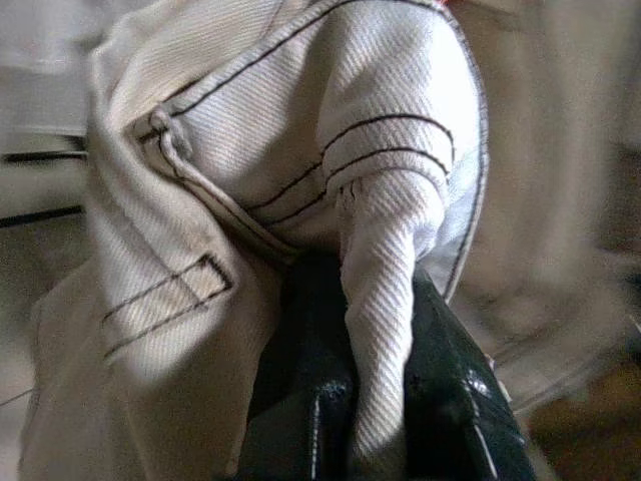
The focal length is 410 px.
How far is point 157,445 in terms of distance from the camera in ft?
0.256

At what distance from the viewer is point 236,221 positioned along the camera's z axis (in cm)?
8.7

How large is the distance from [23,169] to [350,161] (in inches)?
42.68

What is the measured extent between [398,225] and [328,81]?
34 millimetres

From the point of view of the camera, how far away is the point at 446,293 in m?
0.110

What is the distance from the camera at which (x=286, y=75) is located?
7.8 centimetres

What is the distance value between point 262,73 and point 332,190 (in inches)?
1.14

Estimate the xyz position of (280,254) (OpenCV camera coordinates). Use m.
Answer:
(-0.010, 0.002, 0.087)

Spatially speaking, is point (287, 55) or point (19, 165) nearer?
point (287, 55)

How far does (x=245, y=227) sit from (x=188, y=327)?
0.076ft

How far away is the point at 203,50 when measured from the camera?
0.084m

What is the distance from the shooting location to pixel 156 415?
77mm

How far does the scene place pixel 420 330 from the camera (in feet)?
0.206

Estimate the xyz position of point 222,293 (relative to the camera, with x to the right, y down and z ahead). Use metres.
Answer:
(-0.020, 0.010, 0.080)

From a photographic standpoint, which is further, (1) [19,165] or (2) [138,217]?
(1) [19,165]

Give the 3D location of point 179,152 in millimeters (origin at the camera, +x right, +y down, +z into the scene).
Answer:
(-31, -19, 86)

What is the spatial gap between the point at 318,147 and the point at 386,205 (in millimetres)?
24

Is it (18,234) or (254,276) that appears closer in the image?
(254,276)

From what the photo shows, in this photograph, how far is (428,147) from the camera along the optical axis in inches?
2.61

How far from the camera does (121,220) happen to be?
8.3 centimetres

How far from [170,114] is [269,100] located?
2.2cm
